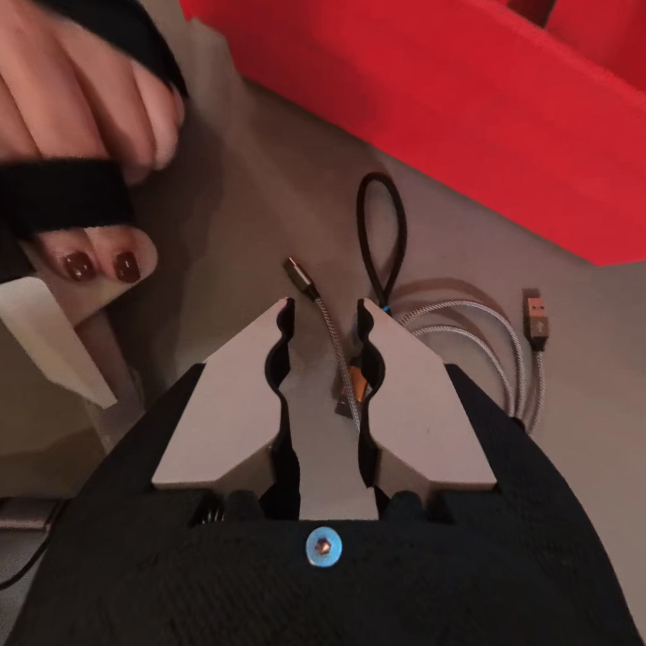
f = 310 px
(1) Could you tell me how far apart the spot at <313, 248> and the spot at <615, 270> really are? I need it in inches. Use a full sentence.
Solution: The vector from the spot at <313, 248> to the spot at <615, 270> has a length of 8.2 inches.
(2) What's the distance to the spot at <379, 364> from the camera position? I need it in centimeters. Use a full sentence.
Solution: The spot at <379, 364> lies at roughly 9.5 centimeters from the camera.
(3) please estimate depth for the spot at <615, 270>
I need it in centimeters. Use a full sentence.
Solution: Seen from the camera, the spot at <615, 270> lies at a depth of 21.4 centimeters.
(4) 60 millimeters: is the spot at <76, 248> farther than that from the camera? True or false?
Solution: true
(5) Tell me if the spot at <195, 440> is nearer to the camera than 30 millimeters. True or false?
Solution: false
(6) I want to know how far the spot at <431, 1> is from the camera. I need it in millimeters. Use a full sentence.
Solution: Relative to the camera, the spot at <431, 1> sits at a depth of 103 millimeters.
